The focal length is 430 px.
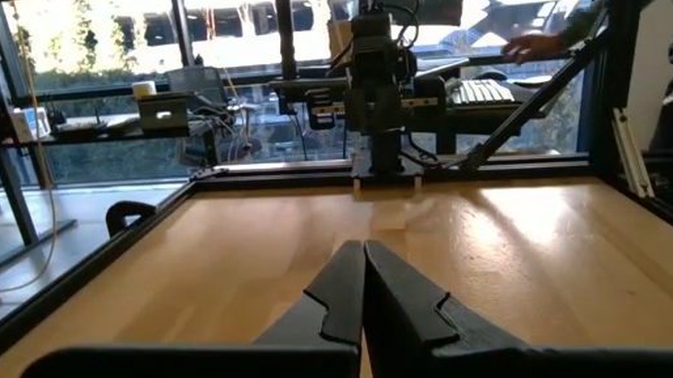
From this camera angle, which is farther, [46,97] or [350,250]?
[46,97]

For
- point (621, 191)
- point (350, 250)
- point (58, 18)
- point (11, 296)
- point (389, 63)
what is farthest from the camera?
point (58, 18)

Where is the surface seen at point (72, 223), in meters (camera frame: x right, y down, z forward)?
(-1.954, 0.252, 3.061)

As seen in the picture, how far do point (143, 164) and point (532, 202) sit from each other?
3.456 meters

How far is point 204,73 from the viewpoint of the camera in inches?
110.32

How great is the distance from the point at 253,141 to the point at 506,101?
2.551 m

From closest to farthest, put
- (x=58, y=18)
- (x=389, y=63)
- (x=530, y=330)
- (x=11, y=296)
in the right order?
(x=530, y=330) < (x=389, y=63) < (x=11, y=296) < (x=58, y=18)

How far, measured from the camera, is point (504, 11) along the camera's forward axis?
3015 mm

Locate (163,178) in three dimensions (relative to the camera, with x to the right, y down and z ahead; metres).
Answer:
(-1.474, -0.088, 3.546)

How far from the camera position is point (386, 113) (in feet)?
1.833

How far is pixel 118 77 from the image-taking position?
10.741ft

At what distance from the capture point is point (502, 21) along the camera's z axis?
303.7 cm

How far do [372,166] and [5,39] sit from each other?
12.278 feet

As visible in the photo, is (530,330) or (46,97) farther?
(46,97)

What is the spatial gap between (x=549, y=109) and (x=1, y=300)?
2.639 metres

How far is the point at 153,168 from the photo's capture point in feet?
11.539

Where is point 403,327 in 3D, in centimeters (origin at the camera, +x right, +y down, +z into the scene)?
(1.1, 2.2, 6.7)

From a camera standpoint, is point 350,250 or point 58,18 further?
point 58,18

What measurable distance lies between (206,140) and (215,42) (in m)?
1.062

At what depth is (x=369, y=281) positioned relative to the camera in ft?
0.278

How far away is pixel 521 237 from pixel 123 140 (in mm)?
2025

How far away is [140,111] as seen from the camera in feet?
6.837

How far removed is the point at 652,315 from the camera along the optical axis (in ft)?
1.232
